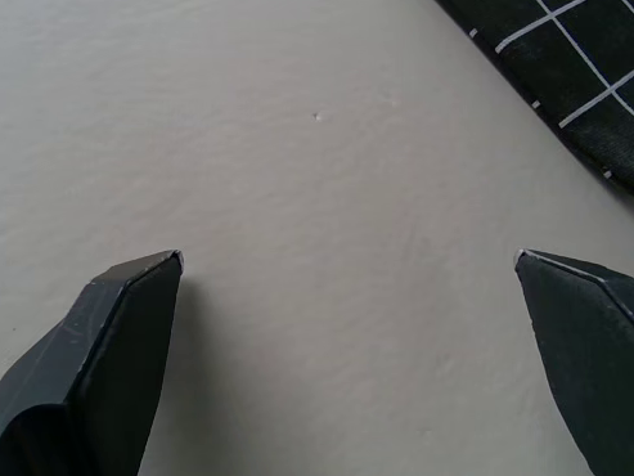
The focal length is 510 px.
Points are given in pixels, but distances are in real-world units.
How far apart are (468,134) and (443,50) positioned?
0.108ft

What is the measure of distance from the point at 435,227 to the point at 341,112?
4.1cm

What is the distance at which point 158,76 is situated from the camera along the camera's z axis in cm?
12.4

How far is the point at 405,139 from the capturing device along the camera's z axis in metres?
0.14

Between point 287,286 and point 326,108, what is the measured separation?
5.4cm

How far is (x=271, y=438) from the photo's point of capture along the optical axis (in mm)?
100

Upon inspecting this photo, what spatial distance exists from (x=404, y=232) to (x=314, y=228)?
2.5 cm

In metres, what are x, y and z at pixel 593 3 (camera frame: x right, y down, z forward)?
(0.099, -0.084, 0.182)

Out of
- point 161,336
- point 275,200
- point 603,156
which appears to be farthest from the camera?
point 603,156

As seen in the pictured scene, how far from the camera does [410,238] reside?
0.13 m

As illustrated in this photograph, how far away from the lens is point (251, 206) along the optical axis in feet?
0.39

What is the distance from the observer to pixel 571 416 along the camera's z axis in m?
0.08

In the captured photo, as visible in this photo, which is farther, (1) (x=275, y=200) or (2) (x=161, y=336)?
(1) (x=275, y=200)

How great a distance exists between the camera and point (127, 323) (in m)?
0.07

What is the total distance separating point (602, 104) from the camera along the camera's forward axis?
168mm

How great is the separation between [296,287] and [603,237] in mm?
102

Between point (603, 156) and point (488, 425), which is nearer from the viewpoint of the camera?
point (488, 425)

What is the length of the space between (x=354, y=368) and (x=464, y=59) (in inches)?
4.48

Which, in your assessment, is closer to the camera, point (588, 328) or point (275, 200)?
point (588, 328)

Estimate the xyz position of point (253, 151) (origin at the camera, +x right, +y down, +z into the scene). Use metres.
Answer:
(-0.016, -0.021, 0.126)

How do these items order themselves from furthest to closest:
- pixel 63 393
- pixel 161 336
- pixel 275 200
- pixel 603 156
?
pixel 603 156, pixel 275 200, pixel 161 336, pixel 63 393

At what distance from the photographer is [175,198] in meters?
0.11

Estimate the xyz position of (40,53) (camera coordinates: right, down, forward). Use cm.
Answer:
(-6.5, -4.4, 11.9)
